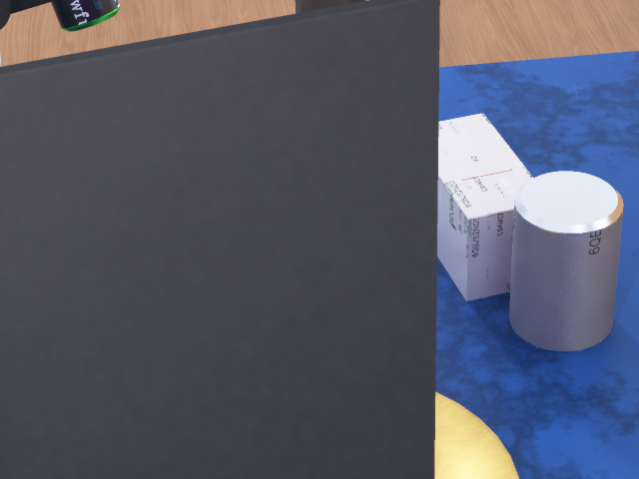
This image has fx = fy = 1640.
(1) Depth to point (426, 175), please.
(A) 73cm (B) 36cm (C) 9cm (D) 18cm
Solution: (A) 73cm
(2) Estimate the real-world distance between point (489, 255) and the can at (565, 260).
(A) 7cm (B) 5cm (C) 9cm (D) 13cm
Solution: (C) 9cm
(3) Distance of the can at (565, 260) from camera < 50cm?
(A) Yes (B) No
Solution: (B) No
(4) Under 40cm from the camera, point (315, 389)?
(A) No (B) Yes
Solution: (A) No
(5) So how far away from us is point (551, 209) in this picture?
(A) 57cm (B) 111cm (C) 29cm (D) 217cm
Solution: (B) 111cm
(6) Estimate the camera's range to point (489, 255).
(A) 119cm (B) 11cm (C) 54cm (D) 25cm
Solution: (A) 119cm
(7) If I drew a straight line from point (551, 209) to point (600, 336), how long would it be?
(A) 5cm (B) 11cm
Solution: (B) 11cm
